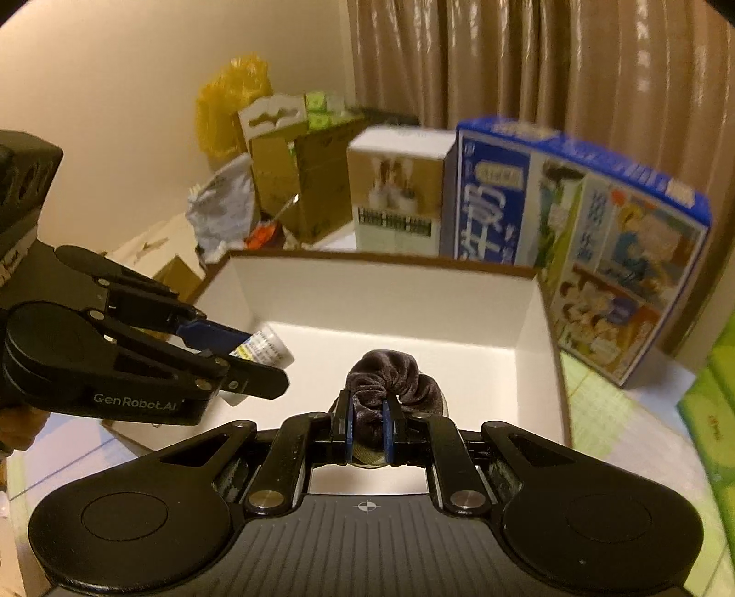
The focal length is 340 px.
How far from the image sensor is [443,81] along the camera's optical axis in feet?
3.82

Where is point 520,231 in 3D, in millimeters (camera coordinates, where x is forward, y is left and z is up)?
(338, -167, 93)

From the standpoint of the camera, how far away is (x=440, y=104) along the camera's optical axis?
1.24m

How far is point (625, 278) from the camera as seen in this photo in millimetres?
258

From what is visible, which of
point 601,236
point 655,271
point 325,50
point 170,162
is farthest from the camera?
point 325,50

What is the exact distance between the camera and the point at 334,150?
1.09 m

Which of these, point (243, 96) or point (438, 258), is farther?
point (243, 96)

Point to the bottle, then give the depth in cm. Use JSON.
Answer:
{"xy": [269, 349], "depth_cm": 18.3}

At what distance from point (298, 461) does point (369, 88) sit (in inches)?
75.52

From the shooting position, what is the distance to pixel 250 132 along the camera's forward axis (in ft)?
3.89

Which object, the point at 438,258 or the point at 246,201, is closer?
the point at 438,258

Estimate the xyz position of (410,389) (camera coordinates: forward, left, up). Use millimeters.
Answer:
(136, -18, -29)

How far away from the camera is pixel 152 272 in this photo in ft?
3.66

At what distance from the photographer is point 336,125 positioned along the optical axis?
1.05m

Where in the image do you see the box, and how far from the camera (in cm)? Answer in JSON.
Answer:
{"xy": [381, 294], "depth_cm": 36.8}

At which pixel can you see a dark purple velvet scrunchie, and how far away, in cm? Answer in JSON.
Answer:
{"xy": [391, 372], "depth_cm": 13.8}

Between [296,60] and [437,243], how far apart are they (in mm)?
1569

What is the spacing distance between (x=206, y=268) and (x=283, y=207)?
1.062 feet

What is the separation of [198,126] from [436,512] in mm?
1655

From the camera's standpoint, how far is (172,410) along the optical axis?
0.356 feet
